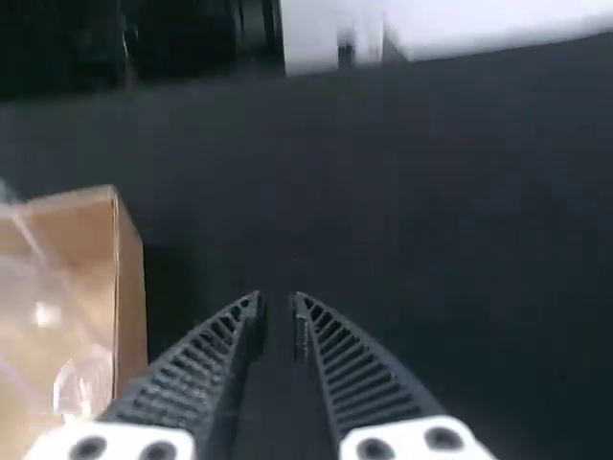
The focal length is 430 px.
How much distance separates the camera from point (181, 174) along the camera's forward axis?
11.93 inches

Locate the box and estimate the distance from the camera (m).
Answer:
(96, 249), 0.258 m

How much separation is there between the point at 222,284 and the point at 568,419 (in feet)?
0.58

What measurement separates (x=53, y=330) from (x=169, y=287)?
2.54 inches

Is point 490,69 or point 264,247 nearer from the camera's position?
point 264,247

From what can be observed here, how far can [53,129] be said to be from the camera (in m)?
0.35

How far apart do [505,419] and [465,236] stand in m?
0.10

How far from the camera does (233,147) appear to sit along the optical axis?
31.7 cm

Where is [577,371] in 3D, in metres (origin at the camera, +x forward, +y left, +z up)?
(0.199, -0.127, -0.068)

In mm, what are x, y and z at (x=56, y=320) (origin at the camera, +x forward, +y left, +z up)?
(241, 135, -53)

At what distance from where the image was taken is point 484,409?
0.632ft

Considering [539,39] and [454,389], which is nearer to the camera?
[454,389]

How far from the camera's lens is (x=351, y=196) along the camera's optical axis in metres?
0.28

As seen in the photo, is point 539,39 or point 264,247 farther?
point 539,39

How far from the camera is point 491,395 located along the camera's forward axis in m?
0.20

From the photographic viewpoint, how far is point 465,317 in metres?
0.22

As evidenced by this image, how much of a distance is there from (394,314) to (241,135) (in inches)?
6.95

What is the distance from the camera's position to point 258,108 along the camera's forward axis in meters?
0.34
